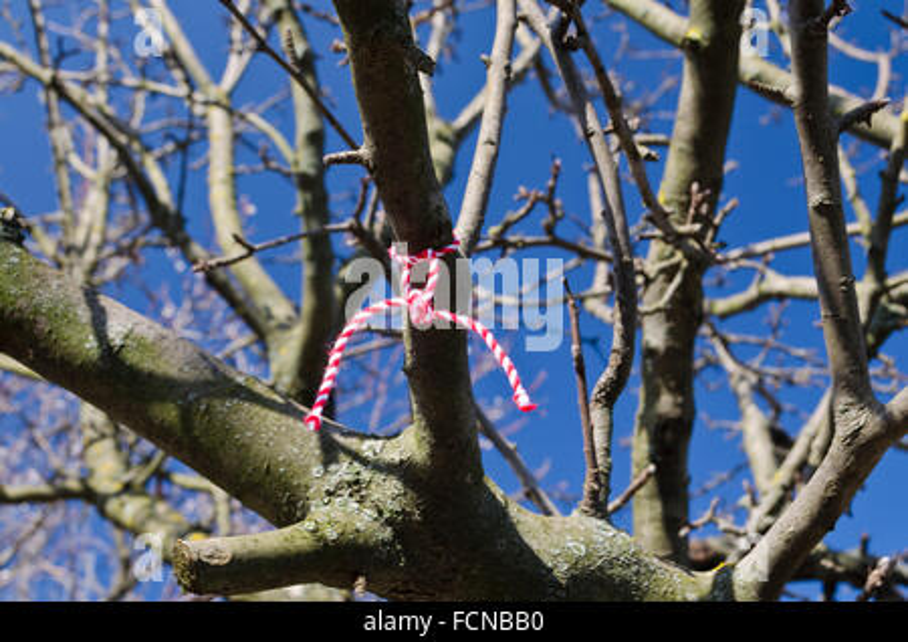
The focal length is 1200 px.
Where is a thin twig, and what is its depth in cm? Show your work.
Position in the image: (584, 412)
Edge pixels: (565, 279), (594, 515)
Apparent size = sqrt((594 - 565)^2 + (515 - 279)^2) = 238 px
Real size ≈ 14.9 cm
Depth = focal length * real size / apparent size = 1200 * 14.9 / 238 = 75.1 cm
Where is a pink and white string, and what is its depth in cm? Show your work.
Position in the image: (420, 322)
Edge pixels: (331, 348), (479, 322)
Apparent size = sqrt((479 - 331)^2 + (348 - 322)^2) = 150 px
Real size ≈ 7.7 cm
Depth = focal length * real size / apparent size = 1200 * 7.7 / 150 = 61.6 cm
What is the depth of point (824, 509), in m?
0.702
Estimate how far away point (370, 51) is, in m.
0.559
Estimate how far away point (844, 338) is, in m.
0.694
